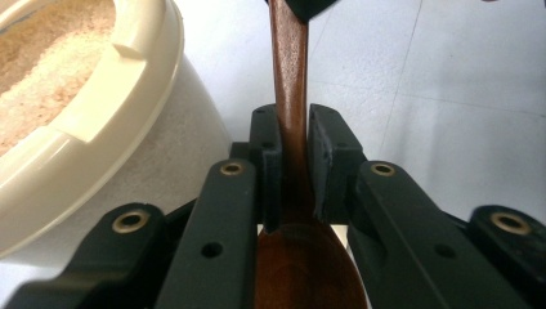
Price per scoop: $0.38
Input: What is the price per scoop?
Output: The price per scoop is $0.38.
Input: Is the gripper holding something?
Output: Yes, it is.
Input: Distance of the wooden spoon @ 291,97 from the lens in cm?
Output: 9.6
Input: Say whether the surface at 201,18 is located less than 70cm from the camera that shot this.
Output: Yes
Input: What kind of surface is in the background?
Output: It is a pale, bluish-grey surface with thin lines that look like tile seams.
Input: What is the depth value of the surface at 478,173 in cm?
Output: 20.4
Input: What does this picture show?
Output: A black gripper holds a brown wooden utensil that looks like a spoon, next to a cream-rimmed container with a light brown, grainy substance inside.
